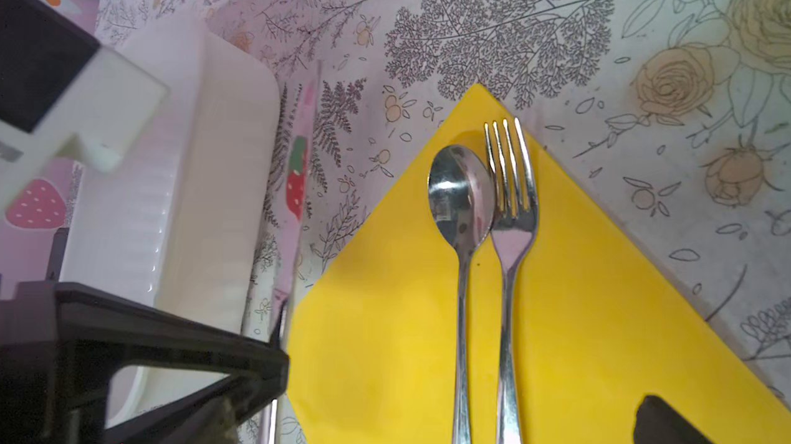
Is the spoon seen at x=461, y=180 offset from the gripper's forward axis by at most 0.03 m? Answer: Yes.
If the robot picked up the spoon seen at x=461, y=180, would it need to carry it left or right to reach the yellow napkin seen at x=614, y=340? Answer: right
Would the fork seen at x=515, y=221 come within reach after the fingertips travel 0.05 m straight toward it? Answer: No.
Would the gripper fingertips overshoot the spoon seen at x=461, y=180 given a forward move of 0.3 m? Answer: Yes.
